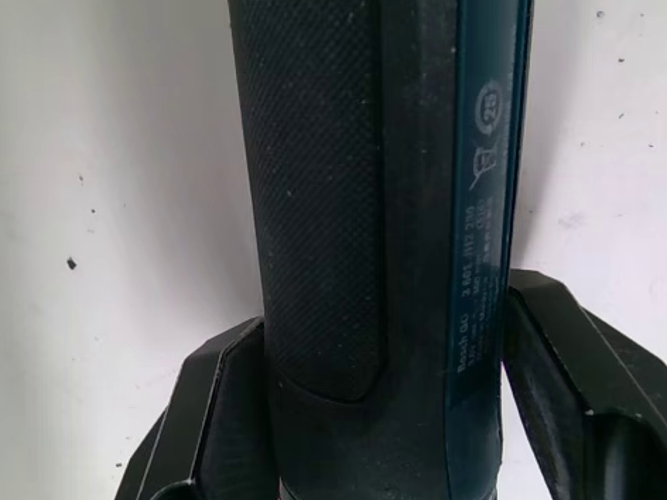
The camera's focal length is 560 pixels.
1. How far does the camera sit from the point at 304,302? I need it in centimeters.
7.5 cm
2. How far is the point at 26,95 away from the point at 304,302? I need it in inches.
2.4 in
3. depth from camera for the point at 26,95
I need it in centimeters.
9.4 cm
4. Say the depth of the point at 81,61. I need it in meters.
0.091 m
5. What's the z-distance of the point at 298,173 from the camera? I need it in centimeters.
6.9 cm
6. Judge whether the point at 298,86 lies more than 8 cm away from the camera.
No
